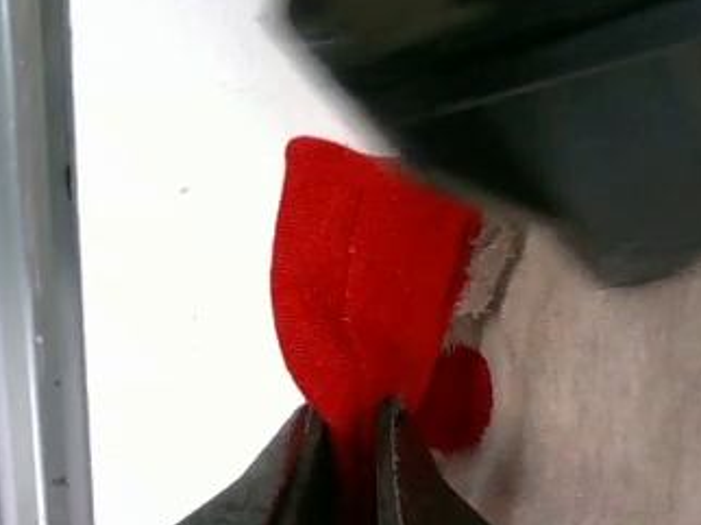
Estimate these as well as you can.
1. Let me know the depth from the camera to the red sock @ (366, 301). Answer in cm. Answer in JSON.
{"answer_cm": 13.7}
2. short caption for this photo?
Gripper close to red and beige fabric
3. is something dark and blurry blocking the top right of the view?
Yes, a dark blurry object
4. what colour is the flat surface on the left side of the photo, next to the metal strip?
It's white.
